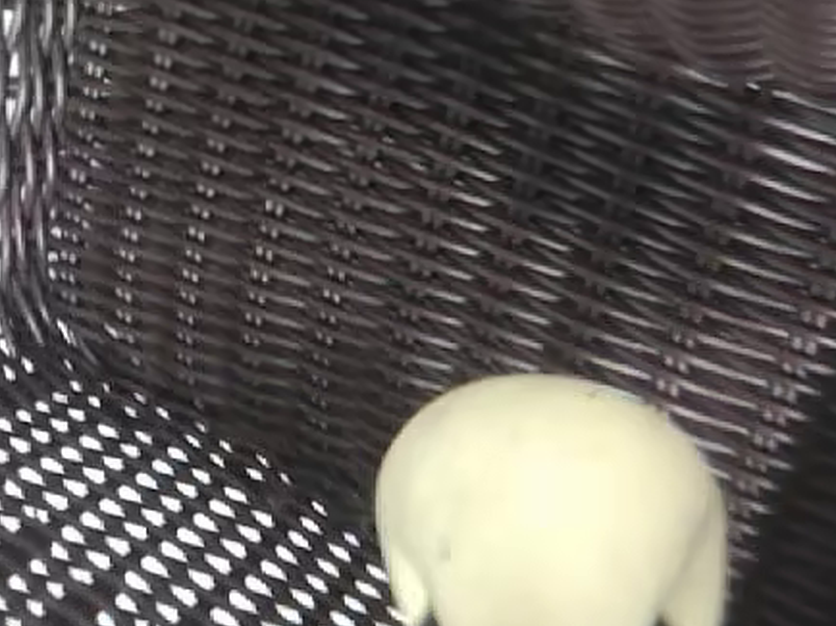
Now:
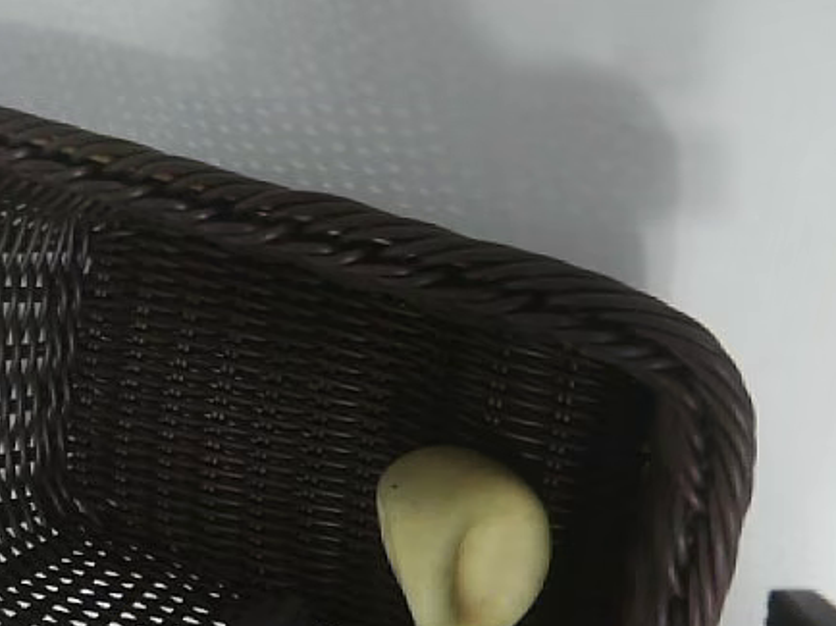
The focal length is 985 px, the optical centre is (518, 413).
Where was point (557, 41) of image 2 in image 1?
out of view
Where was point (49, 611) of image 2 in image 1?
[13, 478]
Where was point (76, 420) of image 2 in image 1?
[62, 205]
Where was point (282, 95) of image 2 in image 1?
out of view
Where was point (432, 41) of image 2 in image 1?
out of view
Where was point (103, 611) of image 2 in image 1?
[92, 486]
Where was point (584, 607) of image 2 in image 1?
[825, 540]
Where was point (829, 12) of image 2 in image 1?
out of view
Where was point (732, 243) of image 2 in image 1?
out of view
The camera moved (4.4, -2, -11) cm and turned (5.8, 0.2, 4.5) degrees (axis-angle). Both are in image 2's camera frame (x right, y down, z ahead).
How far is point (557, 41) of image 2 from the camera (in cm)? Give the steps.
Same point in image 1: out of view, so can't triangulate
Depth ≈ 29.7 cm
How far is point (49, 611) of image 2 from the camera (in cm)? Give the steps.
Same point in image 1: (13, 478)
Lens distortion: small
Corrected for the turn = (13, 478) rotated by (-5.8, -0.2, -4.5) degrees = (12, 620)
Disparity in x = 12 − 49 = -37 px
Pixels from centre = 12 − 518 = -506 px
Depth = (focal length × move right − pixels from centre × move ahead) / disparity = (985 × 4.4 − (-506) × (-11)) / (-37) = (4334 − 5566) / (-37) = -1232 / (-37) = 33.3 cm
